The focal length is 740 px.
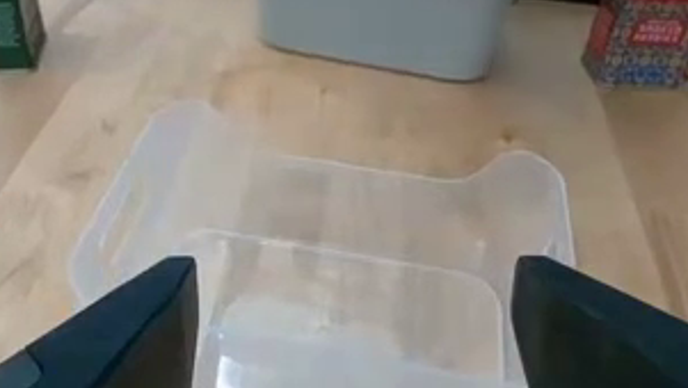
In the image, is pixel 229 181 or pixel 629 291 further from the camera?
pixel 229 181

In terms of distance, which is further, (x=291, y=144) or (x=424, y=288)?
(x=291, y=144)

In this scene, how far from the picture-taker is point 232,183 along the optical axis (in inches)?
17.51

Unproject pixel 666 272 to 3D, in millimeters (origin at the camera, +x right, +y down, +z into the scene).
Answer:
(176, 43, 425)

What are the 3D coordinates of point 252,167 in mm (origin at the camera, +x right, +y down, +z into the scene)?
(-58, -17, 458)

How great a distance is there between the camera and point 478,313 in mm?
388

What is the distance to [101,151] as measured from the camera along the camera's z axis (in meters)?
0.454

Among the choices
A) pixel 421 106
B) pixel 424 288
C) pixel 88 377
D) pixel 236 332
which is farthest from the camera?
pixel 421 106

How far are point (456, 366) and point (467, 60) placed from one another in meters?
0.252

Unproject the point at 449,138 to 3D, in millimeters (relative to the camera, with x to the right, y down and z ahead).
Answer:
(69, -38, 502)

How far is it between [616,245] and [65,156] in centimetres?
33.2

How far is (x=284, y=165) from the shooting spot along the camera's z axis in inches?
18.19

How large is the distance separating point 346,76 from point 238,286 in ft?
0.718

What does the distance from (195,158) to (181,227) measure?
0.185 ft

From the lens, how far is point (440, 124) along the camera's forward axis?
20.18 inches

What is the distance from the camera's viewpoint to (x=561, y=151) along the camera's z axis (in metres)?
0.503

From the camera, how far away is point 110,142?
18.15 inches

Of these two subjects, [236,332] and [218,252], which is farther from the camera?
[218,252]

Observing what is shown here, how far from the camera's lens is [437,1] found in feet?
1.650

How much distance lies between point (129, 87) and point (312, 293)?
0.222 m

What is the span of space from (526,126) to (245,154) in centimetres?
19.6

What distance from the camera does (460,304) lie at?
0.391m

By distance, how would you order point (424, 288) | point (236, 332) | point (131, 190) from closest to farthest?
1. point (131, 190)
2. point (236, 332)
3. point (424, 288)
